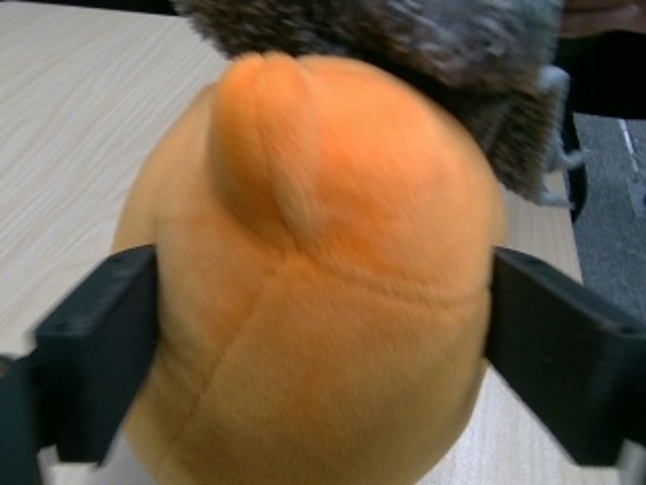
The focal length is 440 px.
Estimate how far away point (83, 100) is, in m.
0.348
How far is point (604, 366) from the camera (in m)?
0.064
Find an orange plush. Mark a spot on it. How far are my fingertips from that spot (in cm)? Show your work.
Where the fingertips would meet: pixel (316, 271), depth ≈ 11.4 cm
Orange plush: pixel (315, 209), depth ≈ 7.1 cm
Ahead = object depth - fingertip depth = 7.1 - 11.4 = -4.3 cm
Right of the fingertips ≈ -0.4 cm
Down from the fingertips ≈ -1.3 cm
Straight-line distance = sqrt(ahead^2 + right^2 + down^2) = sqrt((-4.3)^2 + (-0.4)^2 + (-1.3)^2) = 4.5 cm
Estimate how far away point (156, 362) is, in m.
0.087
